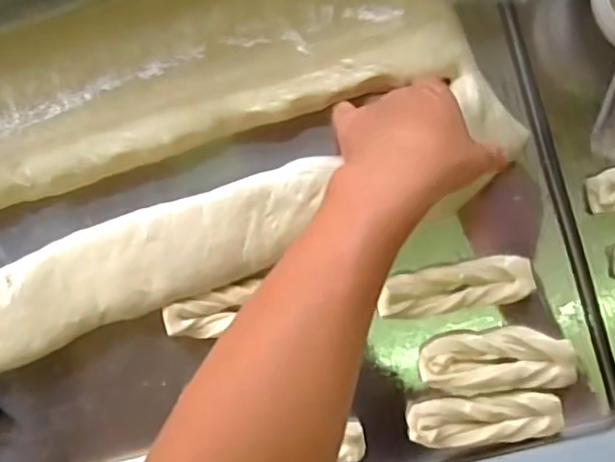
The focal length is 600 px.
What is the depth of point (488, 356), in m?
0.478
